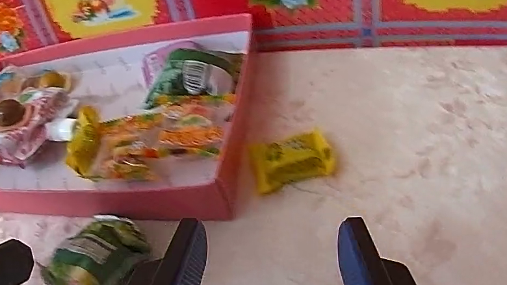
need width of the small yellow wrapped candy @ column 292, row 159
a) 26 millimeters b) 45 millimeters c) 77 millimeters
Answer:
a
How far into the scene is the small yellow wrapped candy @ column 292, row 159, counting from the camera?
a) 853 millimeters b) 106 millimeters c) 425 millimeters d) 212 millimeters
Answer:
d
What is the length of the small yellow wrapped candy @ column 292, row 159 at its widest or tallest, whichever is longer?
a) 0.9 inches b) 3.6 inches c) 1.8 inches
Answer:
c
